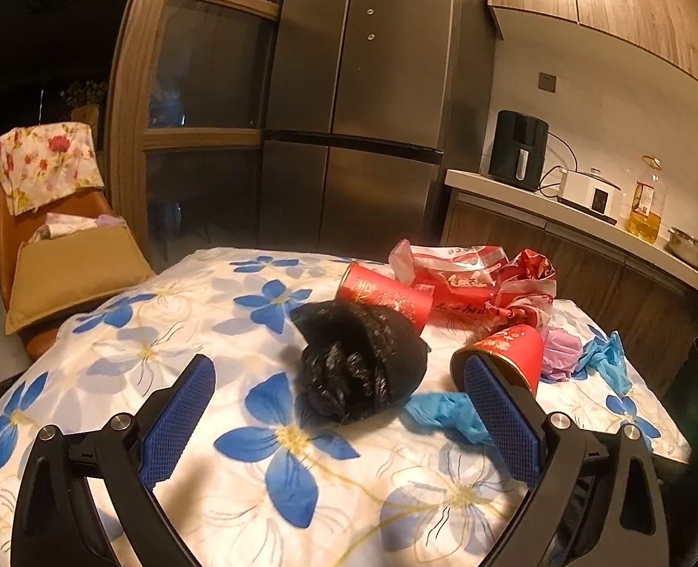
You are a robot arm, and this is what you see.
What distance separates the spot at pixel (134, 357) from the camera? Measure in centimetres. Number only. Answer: 19.3
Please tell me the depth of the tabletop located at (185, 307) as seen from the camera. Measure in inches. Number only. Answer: 10.9
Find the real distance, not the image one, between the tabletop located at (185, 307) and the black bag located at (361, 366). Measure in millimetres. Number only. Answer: 201
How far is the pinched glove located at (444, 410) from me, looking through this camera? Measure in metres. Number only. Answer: 0.195
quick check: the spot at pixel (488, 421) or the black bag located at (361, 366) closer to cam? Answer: spot at pixel (488, 421)
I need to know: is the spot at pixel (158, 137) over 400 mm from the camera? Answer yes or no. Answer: Yes
